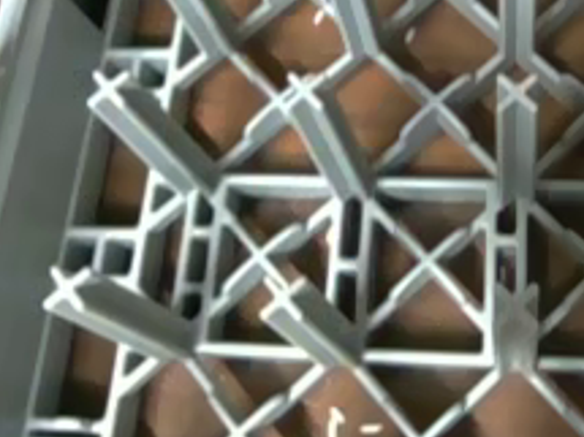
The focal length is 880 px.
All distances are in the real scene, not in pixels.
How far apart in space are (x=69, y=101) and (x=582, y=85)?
0.17 meters

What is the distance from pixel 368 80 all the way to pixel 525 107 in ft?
0.34

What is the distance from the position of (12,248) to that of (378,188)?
0.11 meters

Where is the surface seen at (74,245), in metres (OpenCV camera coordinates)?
(-0.070, 0.008, 0.307)

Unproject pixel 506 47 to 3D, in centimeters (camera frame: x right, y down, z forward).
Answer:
(7.2, -5.7, 28.4)

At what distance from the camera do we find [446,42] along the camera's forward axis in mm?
307

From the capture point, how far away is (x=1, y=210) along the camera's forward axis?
0.909ft

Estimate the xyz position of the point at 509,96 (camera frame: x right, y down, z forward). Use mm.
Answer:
(54, -30, 212)

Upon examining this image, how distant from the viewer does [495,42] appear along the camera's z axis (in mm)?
300

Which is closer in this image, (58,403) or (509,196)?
(509,196)

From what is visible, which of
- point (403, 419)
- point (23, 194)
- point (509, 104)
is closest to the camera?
point (509, 104)

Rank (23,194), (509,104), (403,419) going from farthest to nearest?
(23,194) > (403,419) > (509,104)

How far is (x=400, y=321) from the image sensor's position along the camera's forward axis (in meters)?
0.28

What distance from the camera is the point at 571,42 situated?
295 millimetres

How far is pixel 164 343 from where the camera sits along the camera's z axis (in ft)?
0.87

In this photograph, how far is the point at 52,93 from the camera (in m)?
0.30

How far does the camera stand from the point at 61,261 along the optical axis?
304 mm

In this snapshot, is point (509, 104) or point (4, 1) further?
point (4, 1)

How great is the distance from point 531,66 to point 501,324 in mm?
109

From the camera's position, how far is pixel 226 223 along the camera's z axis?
0.29 m
